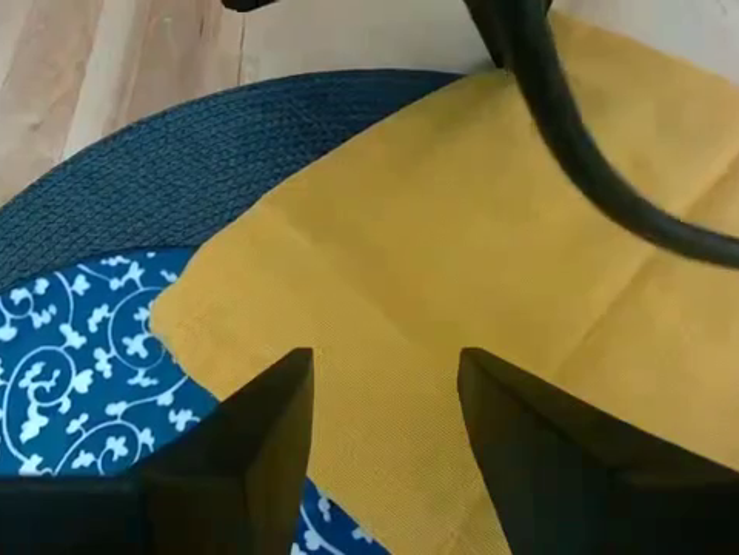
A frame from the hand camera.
Could you estimate how far point 531,529 is from the camera, in meters? Round it. 0.08 m
Give me the direct distance from the dish located at 26,370 to the napkin located at 490,293. I need it in meters. Round it. 0.16 m
How far does the napkin located at 490,293 lie from the point of view of this shot, in meters? Round it. 0.17 m
Tell me the distance from the viewpoint to point 650,378. I need it in meters. Round it. 0.16 m
How far does point 65,182 sit from point 650,378, in meters? Round it. 0.23 m
Depth-wise, which is further back, point 65,182 or the dish located at 26,370? point 65,182
